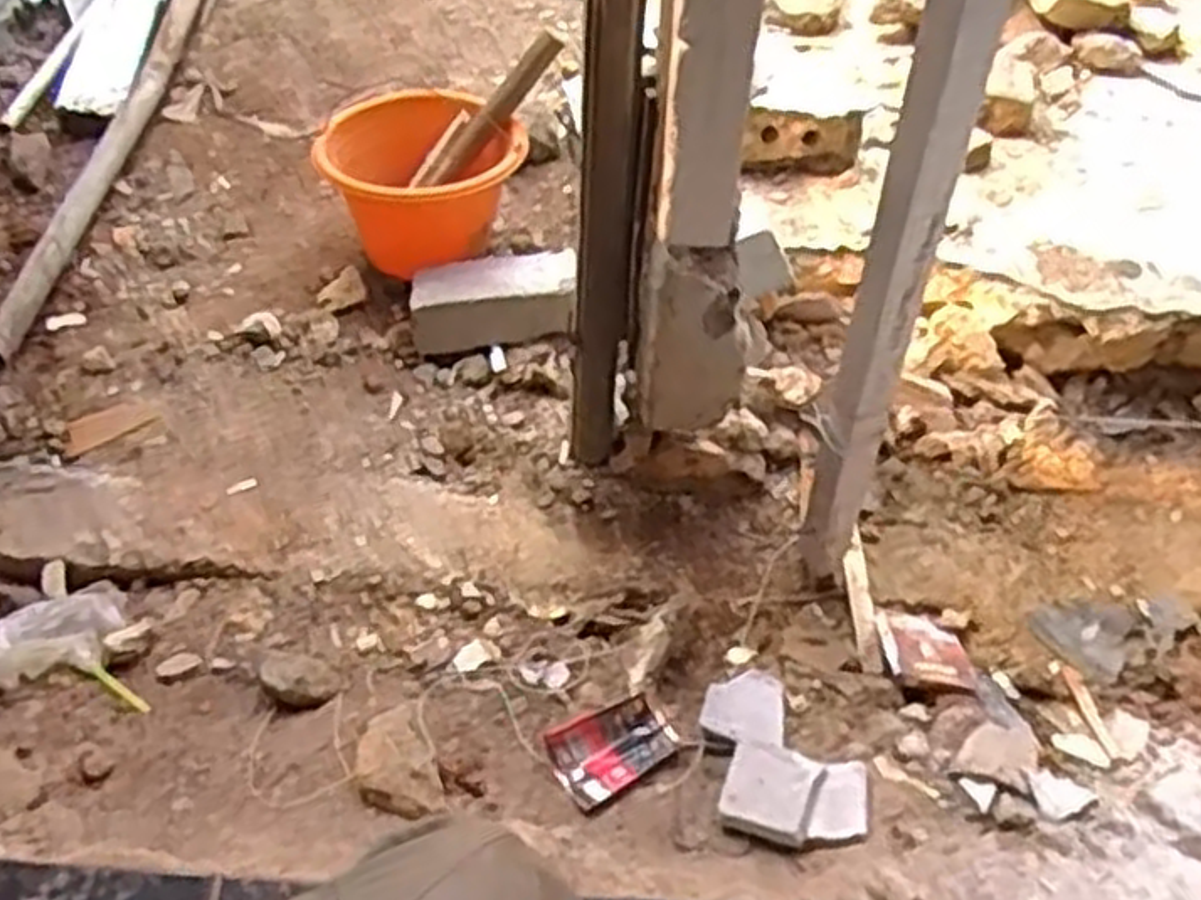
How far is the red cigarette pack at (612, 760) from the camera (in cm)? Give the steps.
Edge pixels: (559, 783), (659, 712)
Real size ~ 10.7 cm
Apparent size = sqrt((659 - 559)**2 + (783 - 712)**2) = 123 px
Focal length ~ 1130 px
Distance from the camera = focal length * real size / apparent size = 1130 * 10.7 / 123 = 98.3 cm
